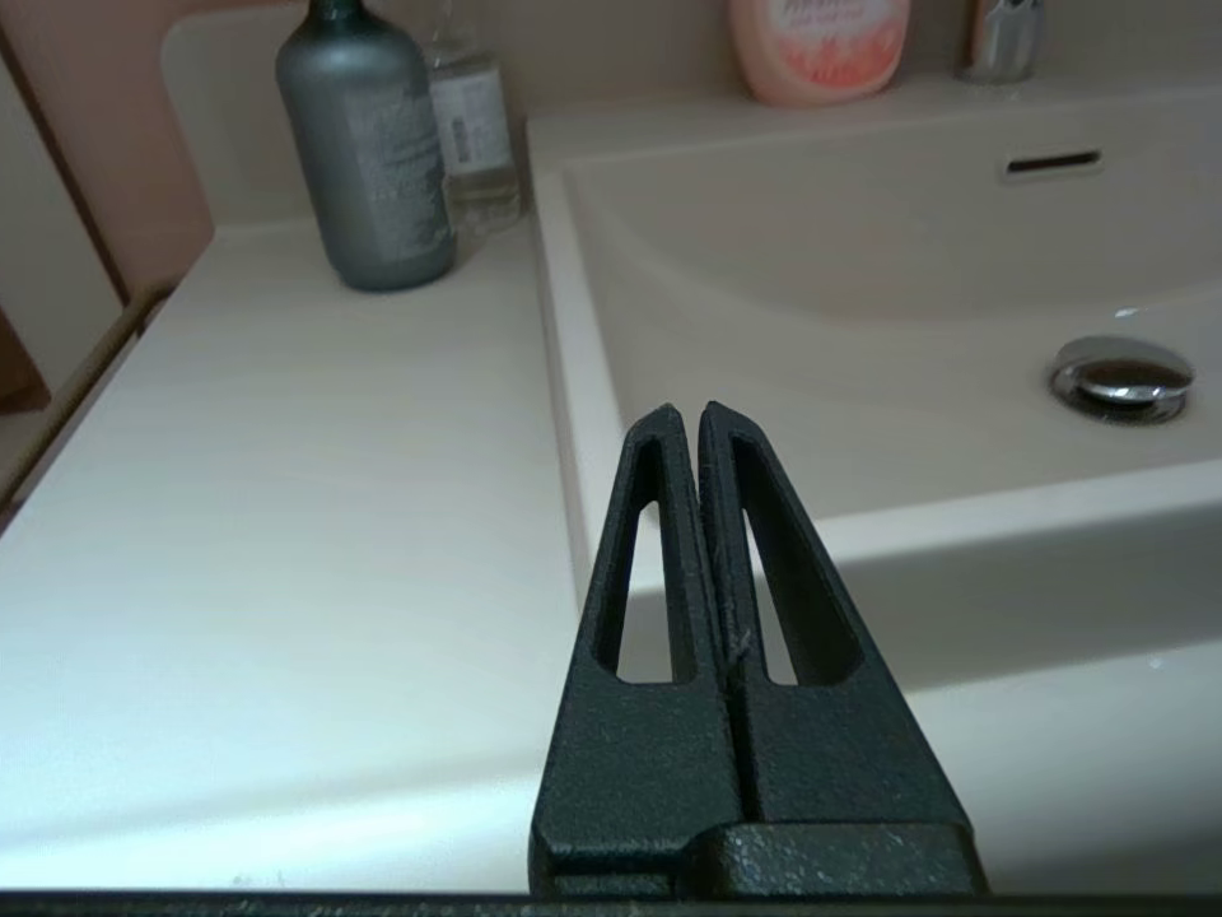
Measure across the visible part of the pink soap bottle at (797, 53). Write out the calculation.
Actual span ≈ 10.3 cm
Edges: (738, 53), (901, 53)
Span in pixels = 901 − 738 = 163 px
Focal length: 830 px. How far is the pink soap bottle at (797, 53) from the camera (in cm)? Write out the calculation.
Distance from the camera = focal length × actual span ÷ span in pixels = 830 × 10.3 ÷ 163 = 52.4 cm
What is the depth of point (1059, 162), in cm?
48.7
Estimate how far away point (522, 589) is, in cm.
28.3
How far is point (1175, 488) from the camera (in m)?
0.21
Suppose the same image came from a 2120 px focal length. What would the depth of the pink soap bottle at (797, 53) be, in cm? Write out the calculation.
Distance from the camera = focal length × actual span ÷ span in pixels = 2120 × 10.3 ÷ 163 = 134.0 cm
